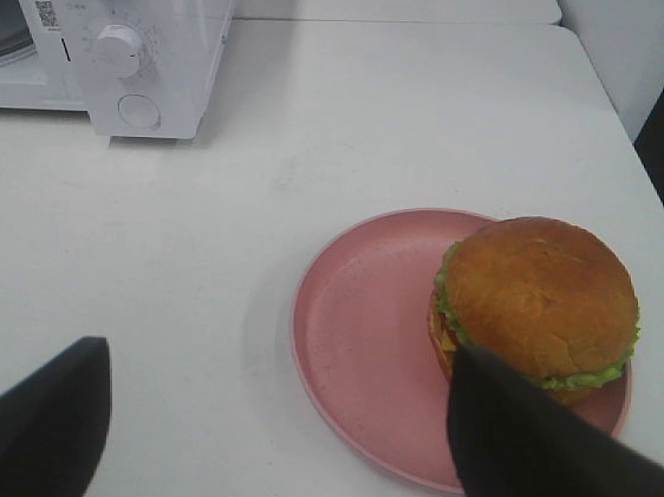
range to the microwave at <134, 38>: 452 mm
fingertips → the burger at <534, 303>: 209 mm
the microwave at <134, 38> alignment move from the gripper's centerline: 108 mm left / 47 mm up
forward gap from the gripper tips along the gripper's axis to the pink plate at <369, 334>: 233 mm
